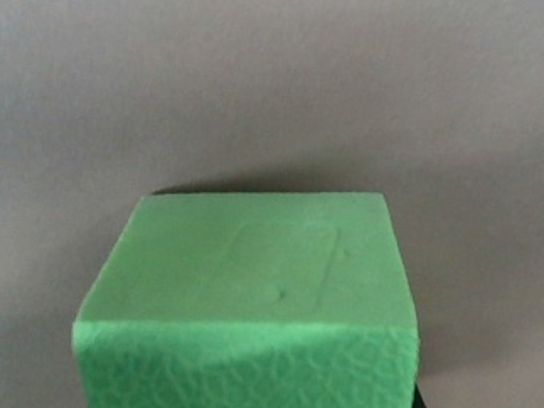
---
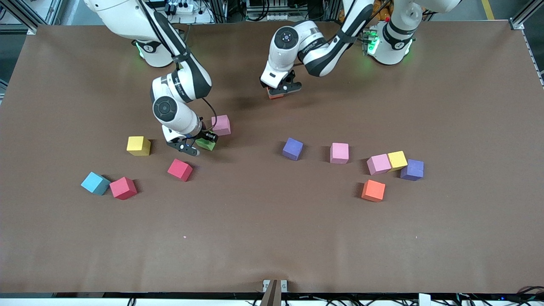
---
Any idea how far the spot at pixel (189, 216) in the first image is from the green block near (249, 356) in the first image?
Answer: ~4.4 centimetres
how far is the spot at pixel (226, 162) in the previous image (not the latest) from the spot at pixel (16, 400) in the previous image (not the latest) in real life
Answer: ~9.5 centimetres
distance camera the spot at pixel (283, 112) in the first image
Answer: ~15.8 centimetres
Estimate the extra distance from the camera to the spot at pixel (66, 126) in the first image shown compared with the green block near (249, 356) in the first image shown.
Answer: ~4.8 centimetres
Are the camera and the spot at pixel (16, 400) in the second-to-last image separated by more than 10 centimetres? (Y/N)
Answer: Y
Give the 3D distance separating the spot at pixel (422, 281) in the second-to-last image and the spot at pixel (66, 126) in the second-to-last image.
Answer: ~10.0 centimetres
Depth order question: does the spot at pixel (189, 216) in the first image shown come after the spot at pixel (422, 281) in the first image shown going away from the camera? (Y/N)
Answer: N
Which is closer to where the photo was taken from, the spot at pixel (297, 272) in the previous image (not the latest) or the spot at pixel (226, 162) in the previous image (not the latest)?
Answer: the spot at pixel (297, 272) in the previous image (not the latest)
